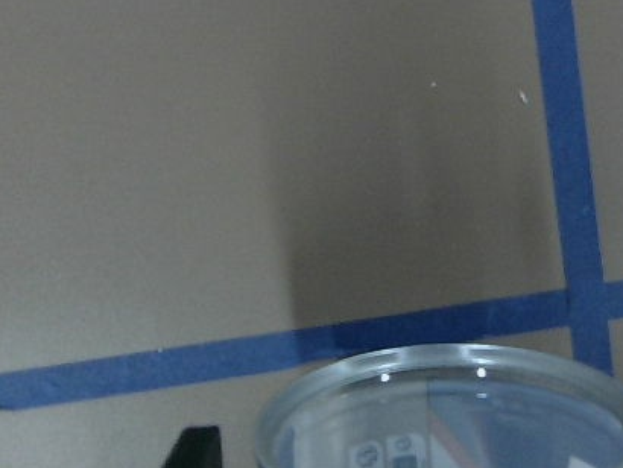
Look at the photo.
Input: Please tell me the depth of the surface at <201, 75> as seen from the camera. Answer in millimetres.
Output: 171 mm
Input: Along the viewing direction, how far away is the surface at <444, 262>, in millimetres?
Output: 177 mm
Input: Tell me the distance between the surface at <597, 430> and the surface at <205, 414>. Answer in millimetres.
Output: 98 mm
Input: Estimate the real-world distance between the surface at <515, 186> and the surface at <385, 189>. Answer in millimetres.
Output: 33 mm
Input: Not the pixel distance, the real one: how far is the surface at <426, 335> from the surface at <444, 262>, in millimetres?
Output: 19 mm
